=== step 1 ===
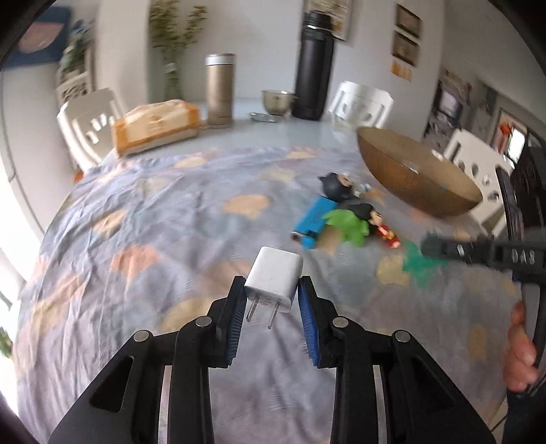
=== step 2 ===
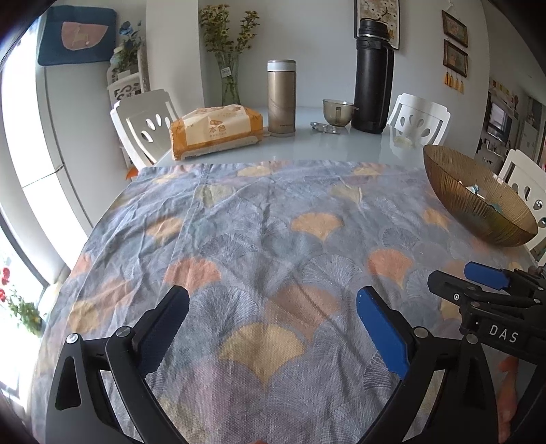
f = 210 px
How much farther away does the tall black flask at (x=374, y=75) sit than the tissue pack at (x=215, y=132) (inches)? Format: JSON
{"answer_in": 2.2}
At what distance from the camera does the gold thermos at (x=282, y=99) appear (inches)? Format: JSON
{"answer_in": 16.7}
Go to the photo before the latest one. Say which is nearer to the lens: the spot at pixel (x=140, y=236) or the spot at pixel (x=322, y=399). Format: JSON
{"answer": "spot at pixel (x=322, y=399)"}
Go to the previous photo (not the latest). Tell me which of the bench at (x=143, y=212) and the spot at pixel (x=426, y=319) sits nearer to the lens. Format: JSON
{"answer": "spot at pixel (x=426, y=319)"}
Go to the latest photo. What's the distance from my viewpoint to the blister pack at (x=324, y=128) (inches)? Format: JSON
{"answer_in": 21.3}
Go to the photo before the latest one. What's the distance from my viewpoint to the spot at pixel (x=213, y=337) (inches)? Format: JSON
{"answer_in": 2.8}
